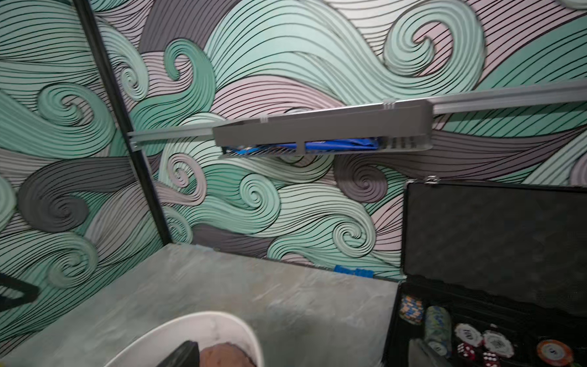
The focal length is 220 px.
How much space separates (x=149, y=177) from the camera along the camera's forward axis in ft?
2.63

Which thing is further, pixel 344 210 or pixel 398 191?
pixel 344 210

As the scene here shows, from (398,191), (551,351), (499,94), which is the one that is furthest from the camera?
(398,191)

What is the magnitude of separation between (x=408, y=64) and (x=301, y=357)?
0.52 metres

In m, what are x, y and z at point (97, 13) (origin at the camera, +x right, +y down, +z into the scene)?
(-0.564, -0.454, 0.642)

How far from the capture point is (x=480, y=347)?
0.32 meters

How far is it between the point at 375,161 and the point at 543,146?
0.893 feet

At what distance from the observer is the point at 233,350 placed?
28.0cm

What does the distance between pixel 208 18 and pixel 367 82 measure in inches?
15.80

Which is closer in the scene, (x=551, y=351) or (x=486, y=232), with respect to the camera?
(x=551, y=351)

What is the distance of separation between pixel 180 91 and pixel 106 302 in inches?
21.35

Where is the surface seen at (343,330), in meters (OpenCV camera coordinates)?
(0.089, 0.245, 0.391)

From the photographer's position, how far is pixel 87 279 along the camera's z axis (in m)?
0.67

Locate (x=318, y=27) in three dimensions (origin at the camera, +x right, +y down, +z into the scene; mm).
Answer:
(52, -297, 452)

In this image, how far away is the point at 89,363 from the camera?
0.41 metres

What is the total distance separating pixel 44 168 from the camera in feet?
1.96

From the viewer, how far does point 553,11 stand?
323mm

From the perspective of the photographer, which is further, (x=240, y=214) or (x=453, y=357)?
(x=240, y=214)

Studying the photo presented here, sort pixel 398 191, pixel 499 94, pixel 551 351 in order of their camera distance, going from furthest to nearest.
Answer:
pixel 398 191 → pixel 499 94 → pixel 551 351

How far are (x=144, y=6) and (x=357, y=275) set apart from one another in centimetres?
83.9

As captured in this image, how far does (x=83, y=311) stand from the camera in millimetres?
520

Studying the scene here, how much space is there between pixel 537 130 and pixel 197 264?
0.78 metres

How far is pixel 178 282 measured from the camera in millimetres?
558
